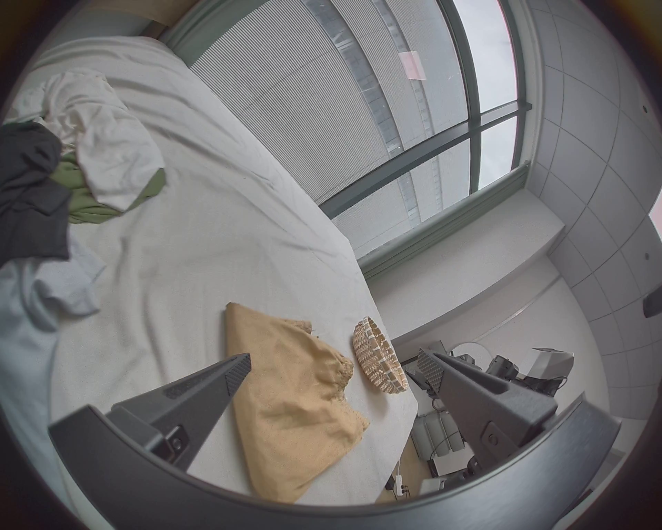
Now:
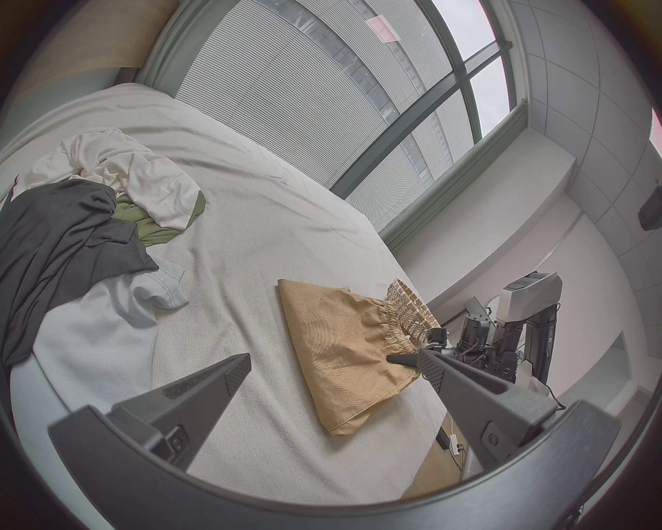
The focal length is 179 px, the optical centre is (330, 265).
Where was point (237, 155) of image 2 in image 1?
[228, 143]
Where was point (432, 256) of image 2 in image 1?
[404, 294]
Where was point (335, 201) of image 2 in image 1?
[320, 218]
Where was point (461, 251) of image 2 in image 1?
[434, 295]
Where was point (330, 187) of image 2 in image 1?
[319, 204]
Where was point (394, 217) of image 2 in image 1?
[375, 248]
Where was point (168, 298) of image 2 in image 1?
[73, 301]
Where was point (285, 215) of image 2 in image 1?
[258, 222]
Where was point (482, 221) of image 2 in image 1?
[460, 269]
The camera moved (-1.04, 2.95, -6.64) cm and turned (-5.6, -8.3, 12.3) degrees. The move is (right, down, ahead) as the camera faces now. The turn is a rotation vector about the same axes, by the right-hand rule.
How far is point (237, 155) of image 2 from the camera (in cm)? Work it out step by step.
Match in image 1: (228, 143)
Lens distortion: too large to triangulate
Estimated depth ≈ 54.2 cm
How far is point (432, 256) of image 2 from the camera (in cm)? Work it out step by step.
Match in image 1: (404, 294)
Lens distortion: too large to triangulate
Estimated depth ≈ 185.5 cm
